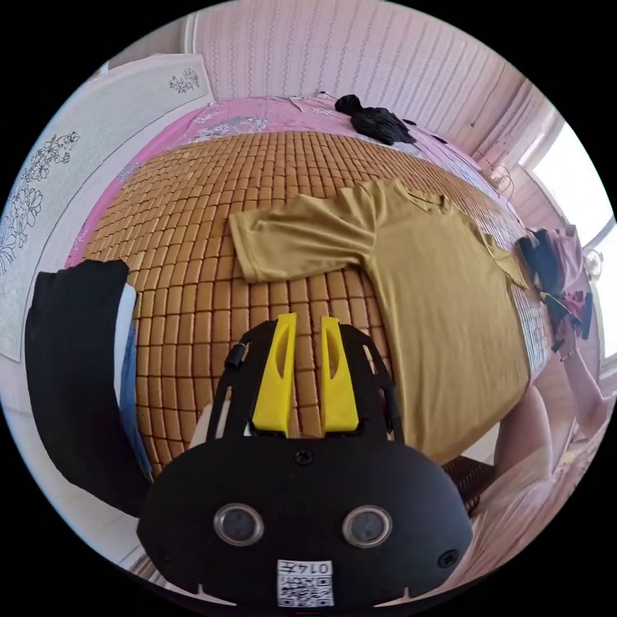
Pixel column 240, row 184 is at a depth of 0.281 metres.
Taking depth into account, pixel column 240, row 184 and pixel column 167, row 262 are 0.200 metres apart.
Pixel column 403, row 255 sits 0.262 metres from the camera.
Along the camera's viewing axis, pixel column 167, row 262 is 0.217 metres out.
Measured from the camera, pixel column 245, row 207 is 0.261 metres away.
The camera depth at pixel column 261, row 367 is 0.081 metres.
In camera coordinates, pixel column 171, row 413 has a depth of 0.160 metres.
